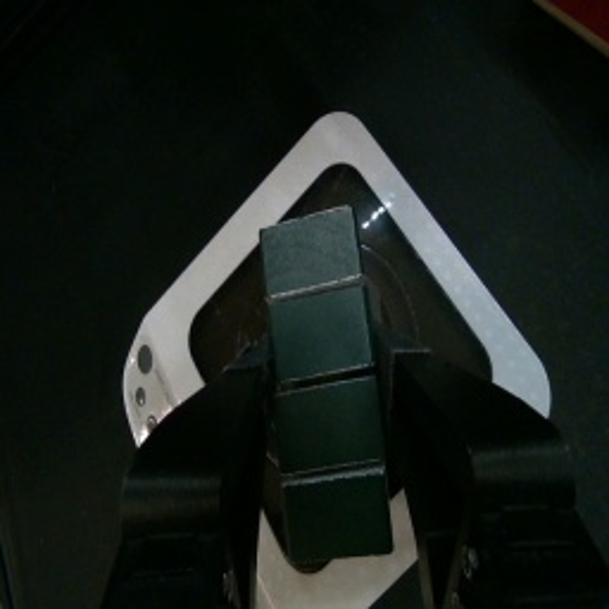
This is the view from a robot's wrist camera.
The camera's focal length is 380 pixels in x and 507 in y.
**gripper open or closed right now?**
The jaws are partly open, with a dark green segmented object between them.

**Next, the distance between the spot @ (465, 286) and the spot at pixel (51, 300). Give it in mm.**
Roughly 218 millimetres

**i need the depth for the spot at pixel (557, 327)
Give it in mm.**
Roughly 148 millimetres

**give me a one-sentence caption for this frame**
Wrist camera view of a black gripper with a dark green four-segment block between its fingers, above a white-rimmed square object with a dark center.

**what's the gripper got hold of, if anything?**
It appears to be holding a dark green column made of four block-like segments.

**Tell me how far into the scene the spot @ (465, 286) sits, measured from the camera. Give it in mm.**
Roughly 154 millimetres

